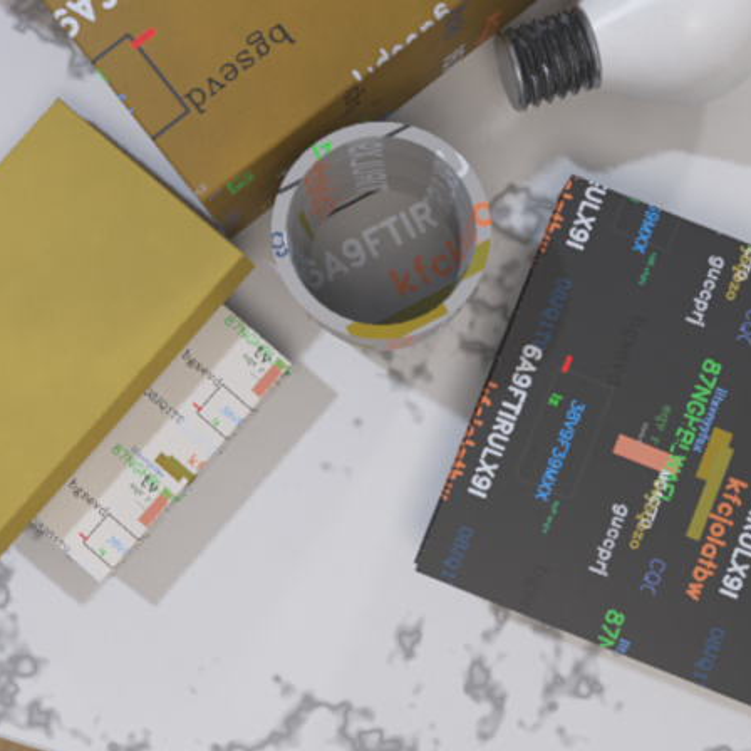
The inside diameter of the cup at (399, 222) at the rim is 53 millimetres.
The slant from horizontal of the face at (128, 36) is 0 deg.
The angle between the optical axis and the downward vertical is 5 deg.
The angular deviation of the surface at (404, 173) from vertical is 3 deg.
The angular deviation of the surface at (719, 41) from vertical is 52 deg.
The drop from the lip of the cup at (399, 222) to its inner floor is 53 millimetres.
